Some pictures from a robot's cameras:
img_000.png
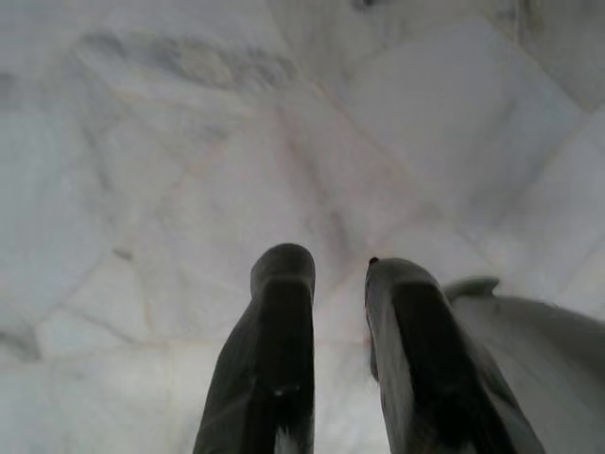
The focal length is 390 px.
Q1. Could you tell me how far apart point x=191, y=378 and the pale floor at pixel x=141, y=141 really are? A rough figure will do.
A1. around 0.41 m

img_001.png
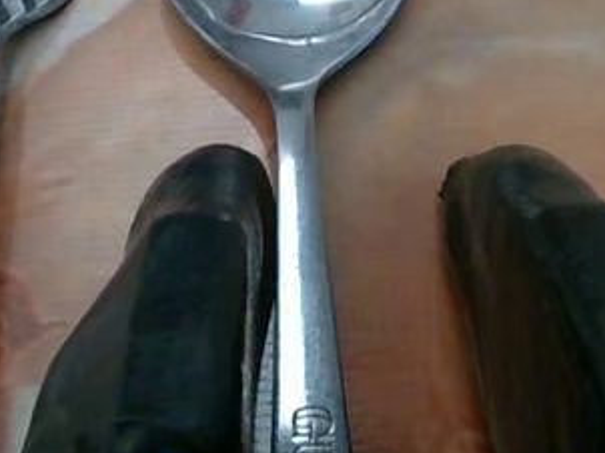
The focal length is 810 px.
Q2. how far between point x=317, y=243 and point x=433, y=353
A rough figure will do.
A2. around 0.02 m

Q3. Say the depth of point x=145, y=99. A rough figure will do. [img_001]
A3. around 0.12 m

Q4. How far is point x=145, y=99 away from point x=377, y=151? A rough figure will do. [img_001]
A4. around 0.03 m

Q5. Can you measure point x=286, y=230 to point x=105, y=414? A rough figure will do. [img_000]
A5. around 0.45 m

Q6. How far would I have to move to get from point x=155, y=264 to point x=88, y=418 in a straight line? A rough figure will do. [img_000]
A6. around 0.29 m

